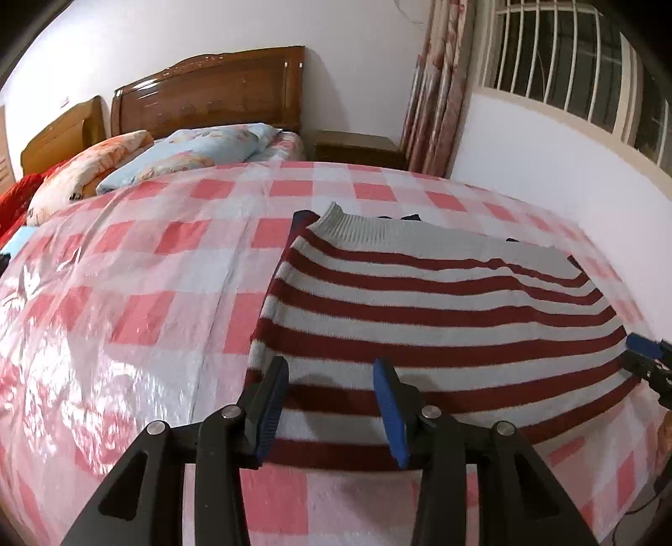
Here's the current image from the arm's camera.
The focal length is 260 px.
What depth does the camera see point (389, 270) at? About 21.1 cm
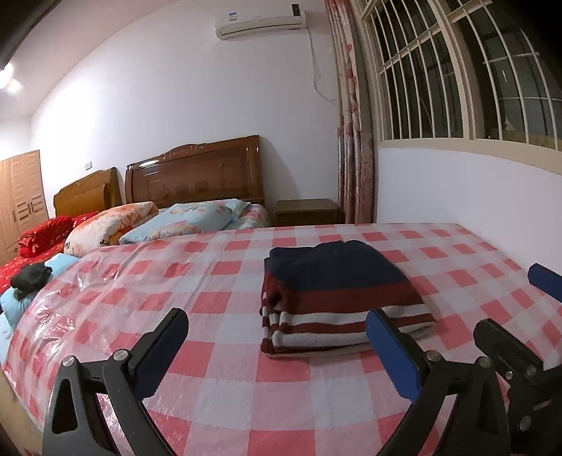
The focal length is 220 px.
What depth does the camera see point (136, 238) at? About 96.6 cm
